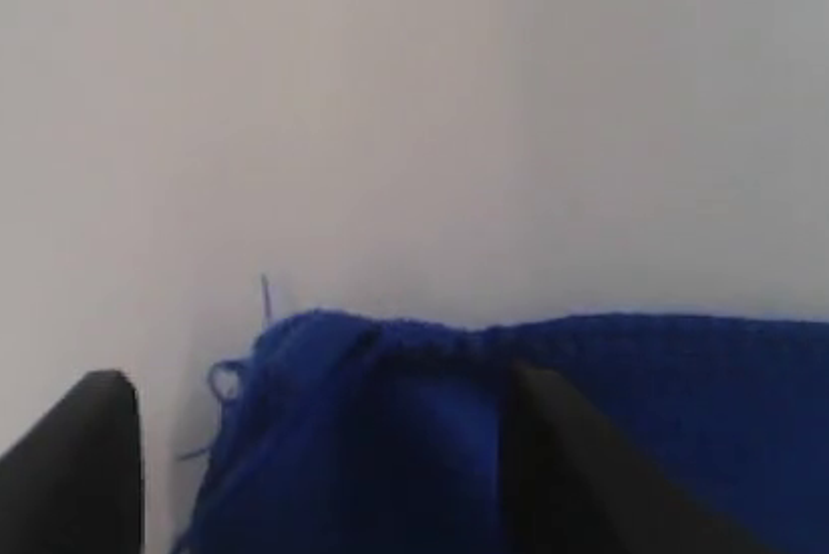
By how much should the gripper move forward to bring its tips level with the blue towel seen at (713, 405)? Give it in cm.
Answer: 2.5
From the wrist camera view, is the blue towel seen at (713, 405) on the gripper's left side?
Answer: No
